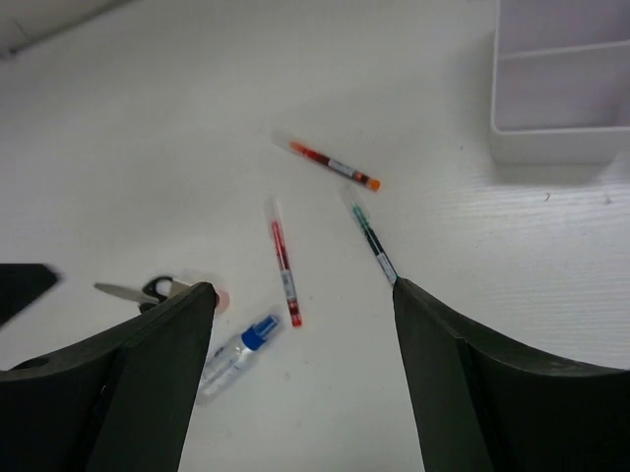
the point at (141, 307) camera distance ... 18.8 inches
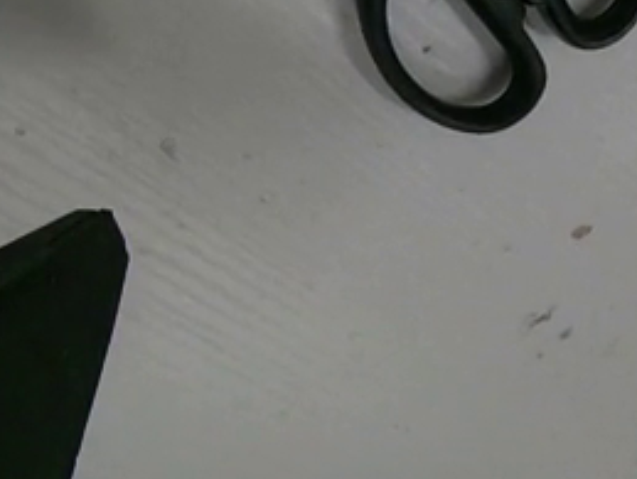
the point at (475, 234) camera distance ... 9.0 inches
